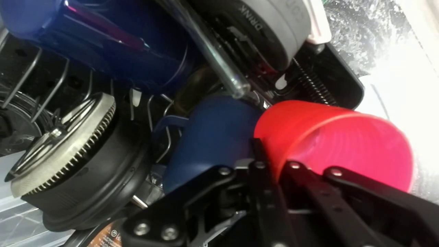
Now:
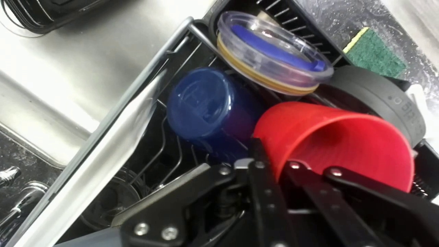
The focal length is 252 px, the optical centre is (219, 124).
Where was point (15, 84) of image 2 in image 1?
out of view
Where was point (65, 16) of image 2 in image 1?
out of view
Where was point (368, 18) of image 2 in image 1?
out of view
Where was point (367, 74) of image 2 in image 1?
out of view
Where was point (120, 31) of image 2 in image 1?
out of view
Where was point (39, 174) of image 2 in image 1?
out of view
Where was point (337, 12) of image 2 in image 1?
out of view
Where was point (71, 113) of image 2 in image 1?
out of view
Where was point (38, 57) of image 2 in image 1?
out of view
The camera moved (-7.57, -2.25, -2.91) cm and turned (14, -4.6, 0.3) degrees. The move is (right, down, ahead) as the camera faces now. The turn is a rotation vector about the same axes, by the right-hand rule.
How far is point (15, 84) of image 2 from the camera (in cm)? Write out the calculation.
In image 1: out of view, so can't triangulate
Depth by eye ≈ 45.6 cm
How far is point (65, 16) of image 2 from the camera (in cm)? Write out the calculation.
In image 1: out of view, so can't triangulate
Depth by eye ≈ 42.4 cm
